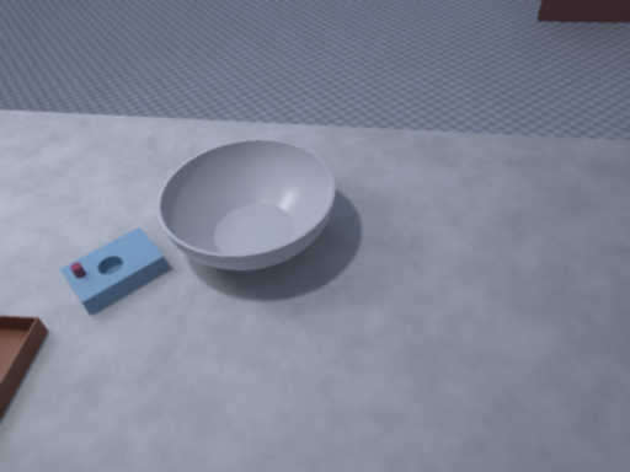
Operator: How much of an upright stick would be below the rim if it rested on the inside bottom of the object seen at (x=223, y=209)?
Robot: 8 cm
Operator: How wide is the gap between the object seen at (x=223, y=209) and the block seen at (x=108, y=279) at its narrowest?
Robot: 3 cm
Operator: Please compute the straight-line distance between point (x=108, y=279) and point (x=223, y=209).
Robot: 20 cm
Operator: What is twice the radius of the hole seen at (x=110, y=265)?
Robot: 3 cm
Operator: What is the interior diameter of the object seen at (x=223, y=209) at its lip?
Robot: 24 cm
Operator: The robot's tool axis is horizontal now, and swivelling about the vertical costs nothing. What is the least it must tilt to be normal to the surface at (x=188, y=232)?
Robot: 47°
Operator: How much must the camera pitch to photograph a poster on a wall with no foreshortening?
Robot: 45°
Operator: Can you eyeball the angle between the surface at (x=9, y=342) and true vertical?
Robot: 90°
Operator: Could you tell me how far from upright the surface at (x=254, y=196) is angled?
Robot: 57°
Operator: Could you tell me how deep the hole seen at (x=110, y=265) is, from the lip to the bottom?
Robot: 2 cm
